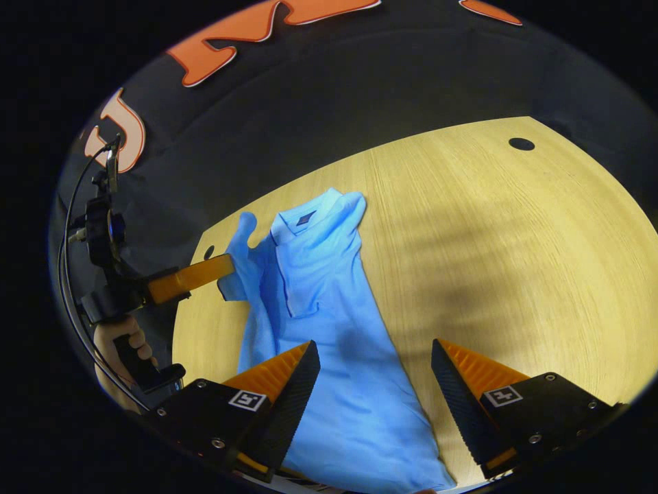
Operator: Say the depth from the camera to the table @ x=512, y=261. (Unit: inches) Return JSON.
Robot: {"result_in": 7.4}
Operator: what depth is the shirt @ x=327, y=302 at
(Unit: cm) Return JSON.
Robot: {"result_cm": 28.3}
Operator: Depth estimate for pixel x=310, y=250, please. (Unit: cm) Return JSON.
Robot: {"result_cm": 36.5}
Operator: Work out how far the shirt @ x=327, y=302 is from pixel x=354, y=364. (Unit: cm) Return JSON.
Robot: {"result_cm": 10.0}
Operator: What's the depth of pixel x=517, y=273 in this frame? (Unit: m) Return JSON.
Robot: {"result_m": 0.176}
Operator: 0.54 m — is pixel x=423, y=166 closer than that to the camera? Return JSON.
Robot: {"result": true}
